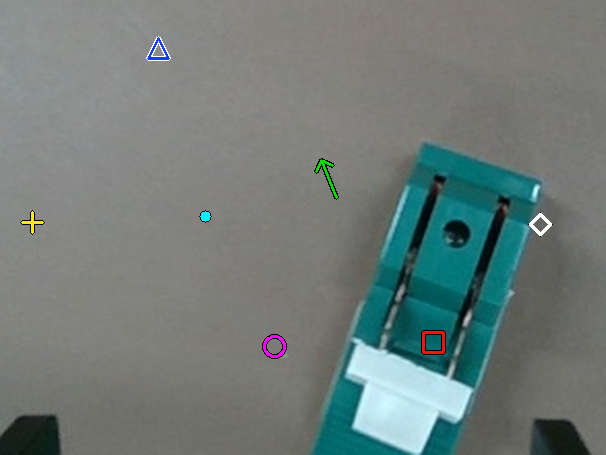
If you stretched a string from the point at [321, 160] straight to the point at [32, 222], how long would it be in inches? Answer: about 4.6 in
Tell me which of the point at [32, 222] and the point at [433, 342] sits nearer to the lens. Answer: the point at [433, 342]
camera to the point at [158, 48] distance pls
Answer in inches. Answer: about 12.7 in
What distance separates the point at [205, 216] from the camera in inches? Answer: about 12.3 in
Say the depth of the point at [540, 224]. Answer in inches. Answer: about 11.4 in
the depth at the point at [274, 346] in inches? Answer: about 11.9 in
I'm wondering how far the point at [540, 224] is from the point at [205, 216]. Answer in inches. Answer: about 5.0 in
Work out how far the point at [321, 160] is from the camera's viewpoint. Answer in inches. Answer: about 12.1 in
